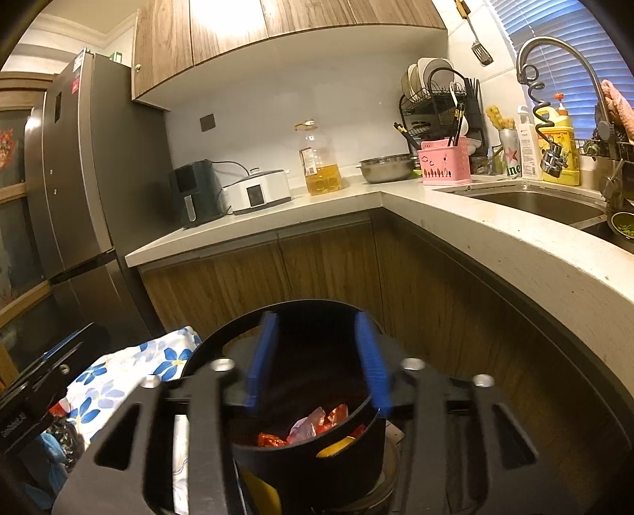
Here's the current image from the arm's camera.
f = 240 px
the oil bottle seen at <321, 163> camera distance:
39 inches
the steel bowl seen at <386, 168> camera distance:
38 inches
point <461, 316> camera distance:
14 inches
